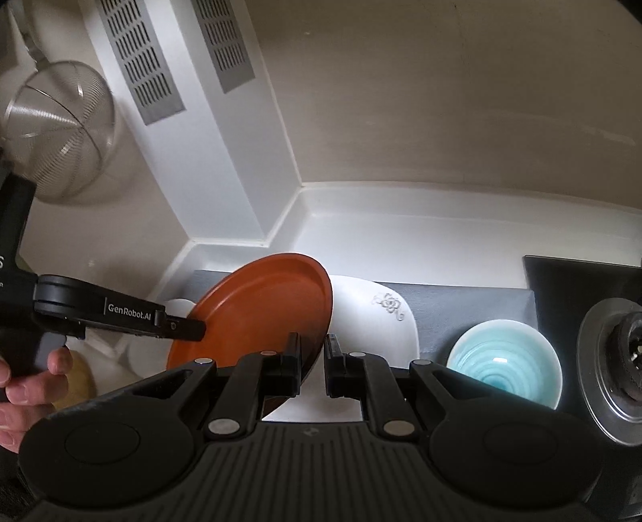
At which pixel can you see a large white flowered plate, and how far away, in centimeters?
[373,321], 31.5 centimeters

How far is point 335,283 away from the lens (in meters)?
0.34

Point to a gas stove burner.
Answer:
(614, 361)

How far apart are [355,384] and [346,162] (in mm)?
388

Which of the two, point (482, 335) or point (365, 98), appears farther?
point (365, 98)

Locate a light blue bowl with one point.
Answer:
(505, 361)

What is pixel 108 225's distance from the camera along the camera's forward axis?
0.31 meters

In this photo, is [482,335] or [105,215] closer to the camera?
[482,335]

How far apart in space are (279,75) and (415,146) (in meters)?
0.21

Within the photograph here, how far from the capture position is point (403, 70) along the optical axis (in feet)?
0.97

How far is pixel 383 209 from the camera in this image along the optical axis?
0.45 meters

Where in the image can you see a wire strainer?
(60, 128)

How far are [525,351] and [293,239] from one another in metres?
0.35

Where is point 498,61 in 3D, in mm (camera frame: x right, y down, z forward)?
(220, -247, 240)

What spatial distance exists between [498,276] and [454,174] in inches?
6.16

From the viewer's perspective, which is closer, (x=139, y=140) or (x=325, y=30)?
(x=325, y=30)

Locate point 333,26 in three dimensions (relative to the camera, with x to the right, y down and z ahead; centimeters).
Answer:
(2.4, -29.5, 27.6)

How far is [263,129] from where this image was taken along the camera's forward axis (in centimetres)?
36.4

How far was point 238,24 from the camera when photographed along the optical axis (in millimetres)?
272

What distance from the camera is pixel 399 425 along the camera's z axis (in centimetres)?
5.7

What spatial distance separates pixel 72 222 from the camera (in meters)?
0.26

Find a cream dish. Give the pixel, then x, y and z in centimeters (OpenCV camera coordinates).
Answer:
(80,377), at (-37.3, 17.3, 34.8)
